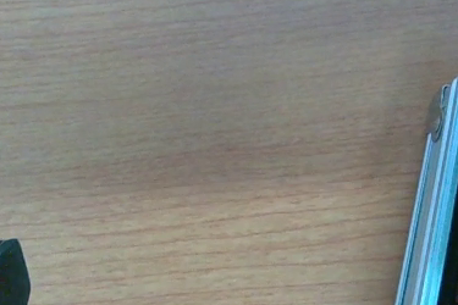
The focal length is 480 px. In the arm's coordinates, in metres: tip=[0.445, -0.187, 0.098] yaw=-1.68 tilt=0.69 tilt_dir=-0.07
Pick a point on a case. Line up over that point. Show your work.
Case: at (420, 267)
Going straight down, the gripper lands at: (253, 248)
Gap right in the image ≈ 0.051 m
Gap up in the image ≈ -0.004 m
Image right, in the arm's axes = (cos(yaw), sin(yaw)) = (cos(-1.68), sin(-1.68)) = (-0.109, -0.994)
Image up, in the arm's axes = (-sin(yaw), cos(yaw)) = (0.994, -0.109)
Move = gap right × image right + gap up × image up = 0.051 × (-0.109, -0.994) + (-0.004) × (0.994, -0.109) = (-0.010, -0.050) m
Target = tip + move = (0.445, -0.187) + (-0.010, -0.050) = (0.435, -0.237) m
Length of the move = √((-0.010)² + (-0.050)²) = 0.051 m
Lined up to begin with (within 0.02 m)? 0.051 ≥ 0.02, so no
